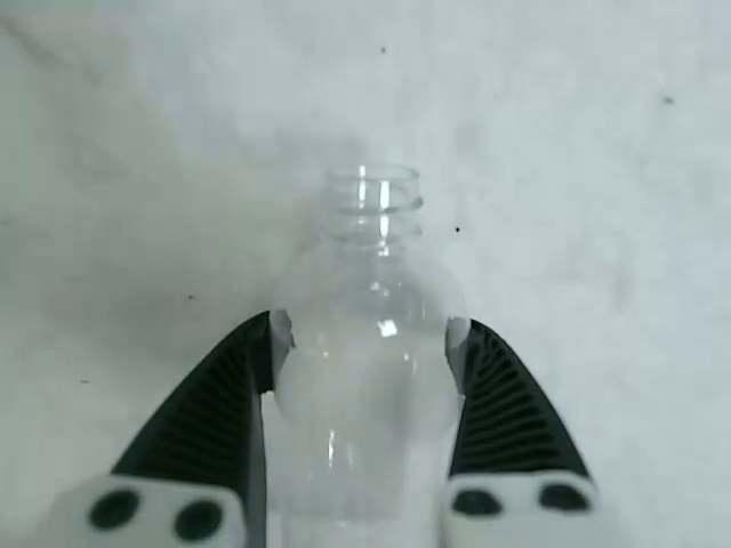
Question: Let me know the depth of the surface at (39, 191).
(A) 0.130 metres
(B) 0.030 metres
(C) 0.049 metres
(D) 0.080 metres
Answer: A

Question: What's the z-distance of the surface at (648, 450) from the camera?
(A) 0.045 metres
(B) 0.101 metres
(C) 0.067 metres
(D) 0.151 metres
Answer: D

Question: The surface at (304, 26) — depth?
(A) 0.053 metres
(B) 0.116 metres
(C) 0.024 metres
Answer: B

